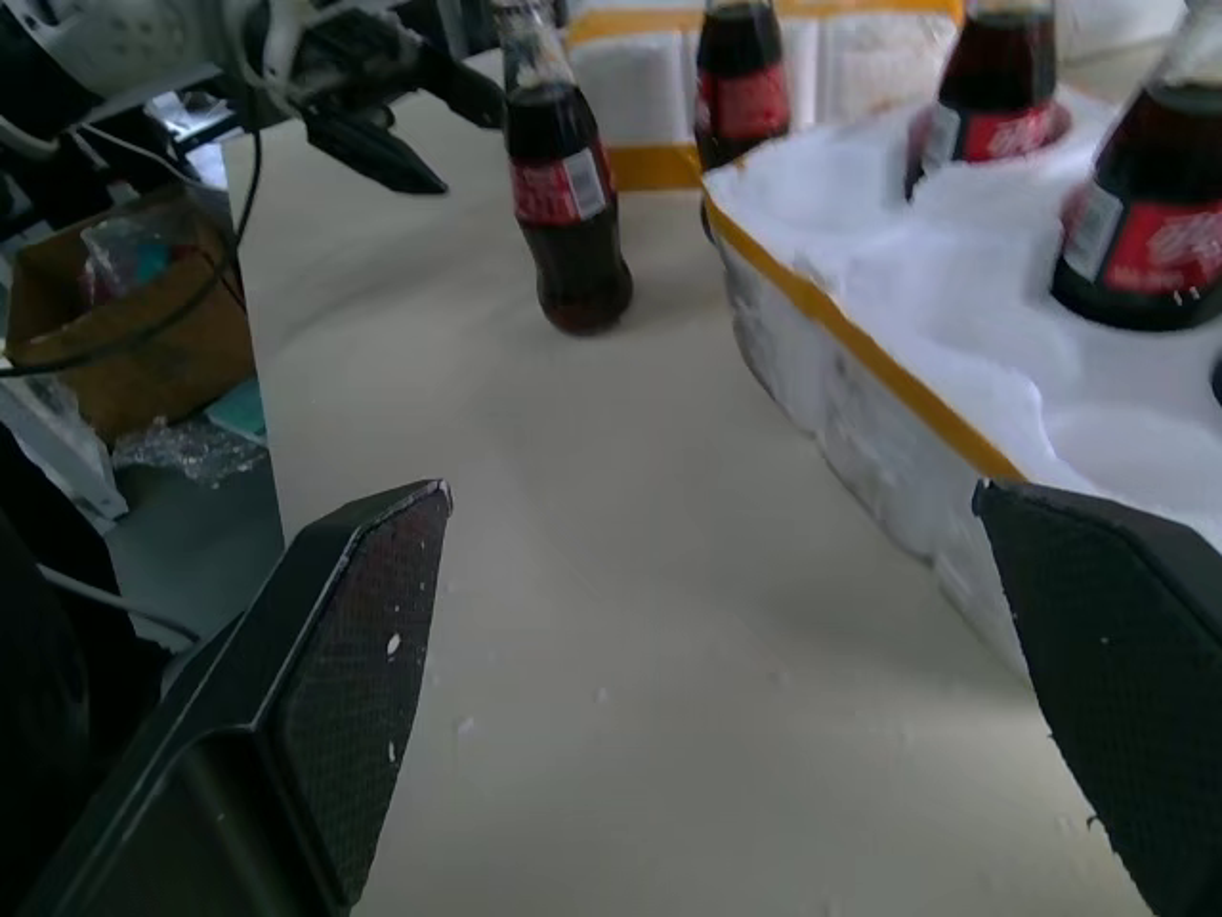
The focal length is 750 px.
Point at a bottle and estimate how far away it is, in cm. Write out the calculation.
Position in the image: (566, 205)
Endpoints: (512, 176), (606, 158)
Size in the image = sqrt((606 - 512)^2 + (176 - 158)^2) = 96 px
True size ≈ 4.9 cm
Depth = focal length * true size / size in the image = 750 * 4.9 / 96 = 38.3 cm
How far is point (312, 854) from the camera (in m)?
0.06
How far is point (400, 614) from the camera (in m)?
0.08
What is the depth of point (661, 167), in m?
0.51
